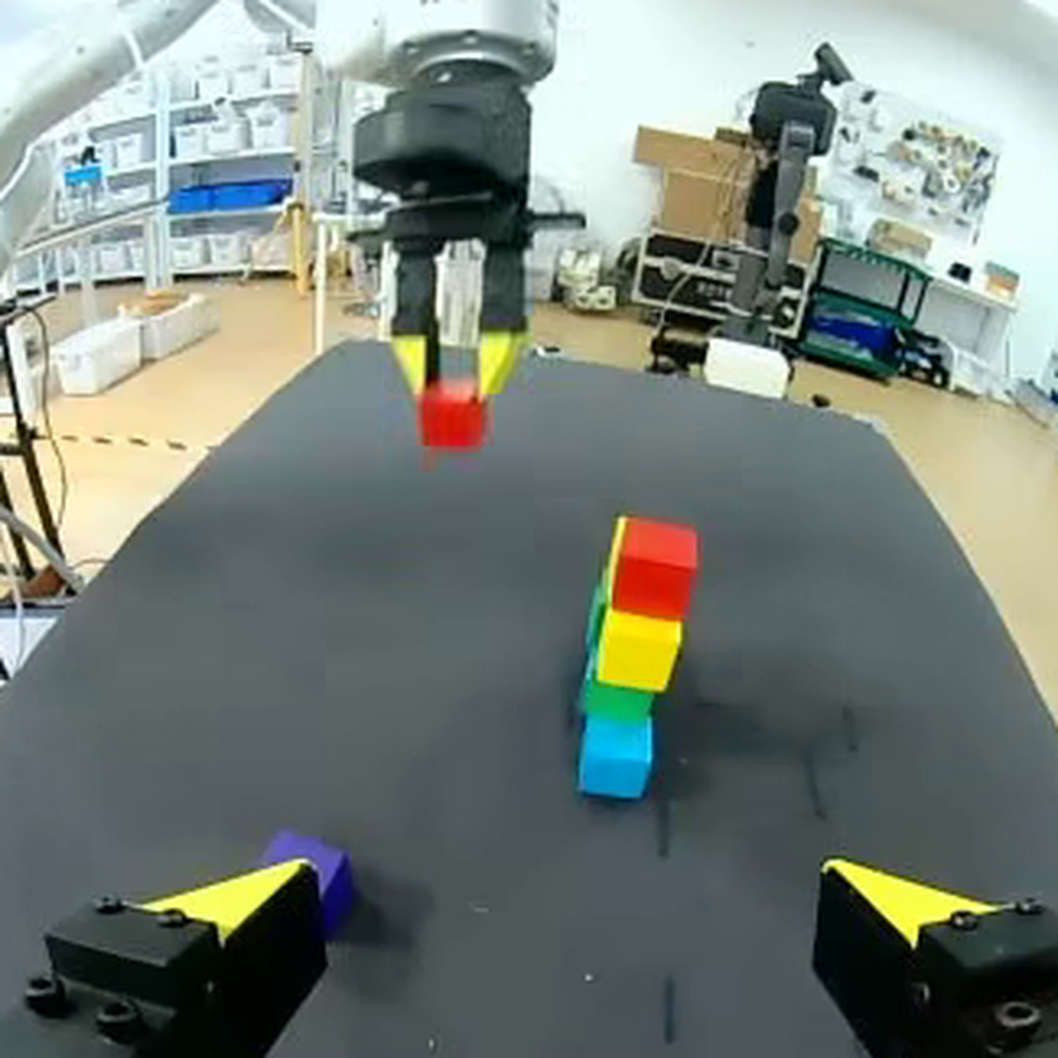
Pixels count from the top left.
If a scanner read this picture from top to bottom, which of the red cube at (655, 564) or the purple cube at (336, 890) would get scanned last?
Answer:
the purple cube
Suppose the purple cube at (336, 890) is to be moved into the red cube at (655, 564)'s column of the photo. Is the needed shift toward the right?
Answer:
yes
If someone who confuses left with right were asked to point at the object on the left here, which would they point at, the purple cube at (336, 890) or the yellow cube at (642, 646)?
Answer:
the yellow cube
